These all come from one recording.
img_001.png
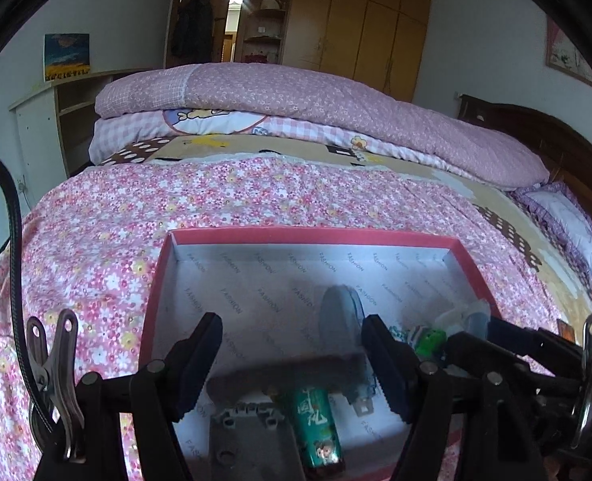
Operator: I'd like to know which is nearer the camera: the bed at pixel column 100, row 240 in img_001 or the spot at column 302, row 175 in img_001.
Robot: bed at pixel column 100, row 240 in img_001
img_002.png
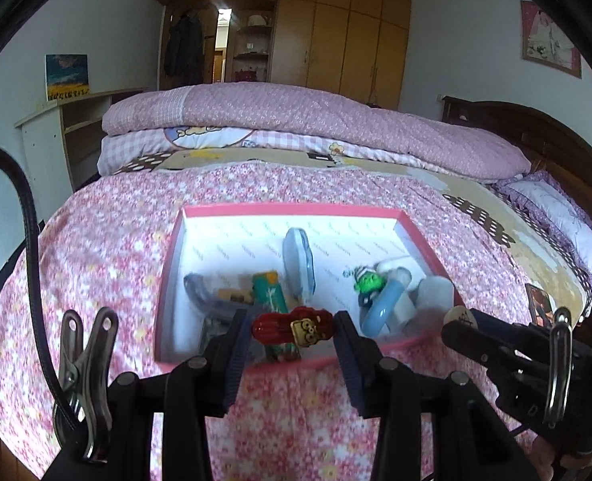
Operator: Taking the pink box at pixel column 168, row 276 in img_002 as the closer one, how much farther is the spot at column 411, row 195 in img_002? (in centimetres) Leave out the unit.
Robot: 32.3
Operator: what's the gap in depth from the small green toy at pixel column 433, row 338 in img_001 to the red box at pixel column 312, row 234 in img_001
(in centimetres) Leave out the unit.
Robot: 4.7
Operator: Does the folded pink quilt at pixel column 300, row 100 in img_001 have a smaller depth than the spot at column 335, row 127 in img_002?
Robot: yep
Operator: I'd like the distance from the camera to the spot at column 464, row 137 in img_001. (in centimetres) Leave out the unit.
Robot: 71.4
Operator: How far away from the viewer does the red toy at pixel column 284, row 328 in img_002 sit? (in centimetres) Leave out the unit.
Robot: 11.2
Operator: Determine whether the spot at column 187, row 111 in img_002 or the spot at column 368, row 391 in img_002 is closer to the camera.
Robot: spot at column 368, row 391 in img_002
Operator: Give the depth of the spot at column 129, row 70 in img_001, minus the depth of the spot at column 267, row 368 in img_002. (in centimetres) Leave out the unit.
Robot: 89.6
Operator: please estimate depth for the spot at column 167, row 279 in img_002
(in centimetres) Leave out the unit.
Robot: 18.7
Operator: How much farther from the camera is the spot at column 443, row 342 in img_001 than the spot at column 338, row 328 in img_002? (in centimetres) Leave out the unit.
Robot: 3.9
